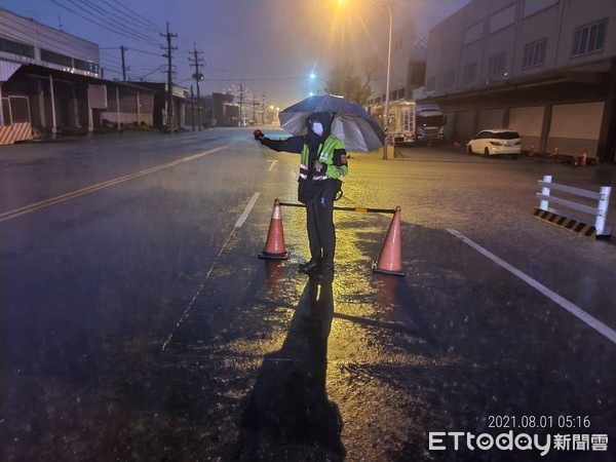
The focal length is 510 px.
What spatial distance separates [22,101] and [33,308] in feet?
132

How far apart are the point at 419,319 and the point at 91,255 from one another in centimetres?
446

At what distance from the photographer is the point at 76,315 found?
4805 mm

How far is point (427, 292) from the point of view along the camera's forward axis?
5.83m

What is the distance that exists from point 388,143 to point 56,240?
90.4 ft

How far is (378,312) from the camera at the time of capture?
5145 millimetres

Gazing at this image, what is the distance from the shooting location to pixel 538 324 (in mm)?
4906

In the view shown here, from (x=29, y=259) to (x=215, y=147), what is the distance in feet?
92.1

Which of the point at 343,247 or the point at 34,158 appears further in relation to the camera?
the point at 34,158

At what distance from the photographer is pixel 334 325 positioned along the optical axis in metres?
4.76

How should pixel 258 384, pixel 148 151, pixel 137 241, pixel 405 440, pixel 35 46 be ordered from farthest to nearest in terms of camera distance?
1. pixel 35 46
2. pixel 148 151
3. pixel 137 241
4. pixel 258 384
5. pixel 405 440

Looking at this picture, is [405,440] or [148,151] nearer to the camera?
[405,440]

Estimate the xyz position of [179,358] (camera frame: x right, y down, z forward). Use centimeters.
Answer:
(-102, 102, 402)

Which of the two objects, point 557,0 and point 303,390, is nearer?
point 303,390

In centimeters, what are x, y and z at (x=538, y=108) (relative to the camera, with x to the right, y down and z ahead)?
(1535, -817, 3372)

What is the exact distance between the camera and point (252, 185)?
14758mm

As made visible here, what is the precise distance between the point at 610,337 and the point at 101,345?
4.52 meters

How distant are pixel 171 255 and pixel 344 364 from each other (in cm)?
374

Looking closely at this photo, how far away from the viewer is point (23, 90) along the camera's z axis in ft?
133

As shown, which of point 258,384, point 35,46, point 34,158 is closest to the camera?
point 258,384

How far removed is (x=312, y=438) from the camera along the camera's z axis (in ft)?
9.98

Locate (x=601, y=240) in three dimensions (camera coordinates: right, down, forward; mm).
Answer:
(5114, 170, 8836)

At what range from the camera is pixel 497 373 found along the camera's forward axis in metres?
3.94
